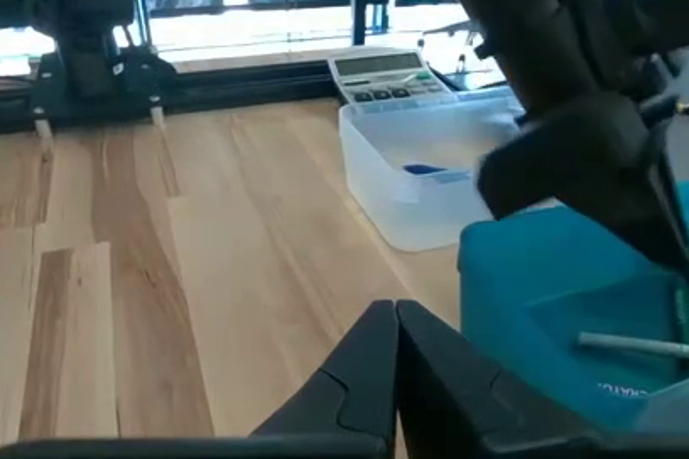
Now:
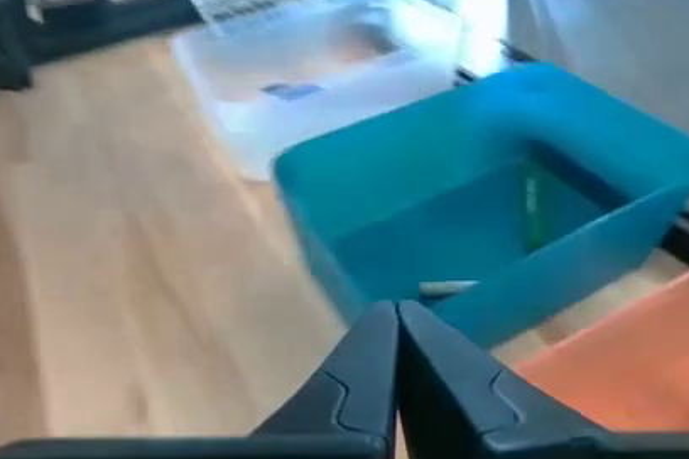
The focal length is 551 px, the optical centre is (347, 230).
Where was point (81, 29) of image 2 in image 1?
[229, 87]
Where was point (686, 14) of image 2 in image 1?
out of view
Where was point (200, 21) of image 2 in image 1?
[338, 96]
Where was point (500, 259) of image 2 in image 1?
[655, 363]
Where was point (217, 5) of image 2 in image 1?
[356, 85]
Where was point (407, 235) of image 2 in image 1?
[558, 324]
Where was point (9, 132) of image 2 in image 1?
[162, 167]
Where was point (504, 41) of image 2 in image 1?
hidden
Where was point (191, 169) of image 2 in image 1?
[337, 228]
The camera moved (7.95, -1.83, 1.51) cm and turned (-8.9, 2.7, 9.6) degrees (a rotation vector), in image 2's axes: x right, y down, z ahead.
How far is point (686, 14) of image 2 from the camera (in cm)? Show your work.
In image 1: out of view, so can't triangulate
Depth ≈ 245.2 cm
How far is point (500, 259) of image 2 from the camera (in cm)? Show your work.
In image 1: (655, 363)
Lens distortion: small
With the camera's turn undone = (655, 363) rotated by (8.9, -2.7, -9.6) degrees = (627, 225)
Disparity in x = 627 - 500 = 127 px
Pixels from centre = 627 - 347 = 280 px
Depth = (focal length × move right - pixels from centre × move ahead) / disparity = (551 × 7.95 - 280 × 1.51) / 127 = (4380.45 - 422.8) / 127 = 3957.65 / 127 = 31.2 cm
